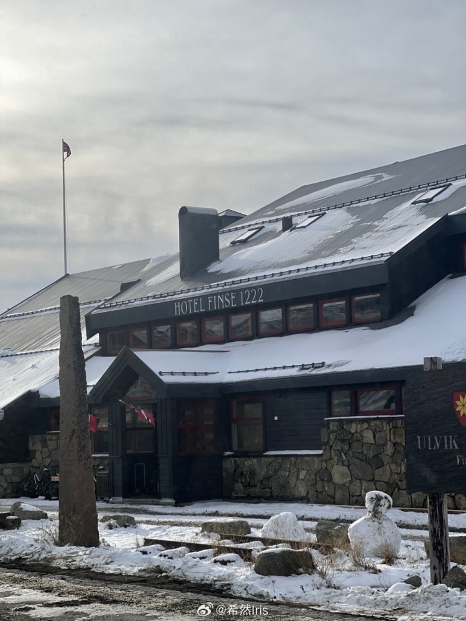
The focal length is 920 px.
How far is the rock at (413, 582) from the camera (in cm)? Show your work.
Opposite edges: (403, 581), (421, 581)
Physical size ~ 24.7 cm
Size in the image = 421 - 403 = 18 px
Distance = focal length * physical size / size in the image = 920 * 24.7 / 18 = 1262.4 cm
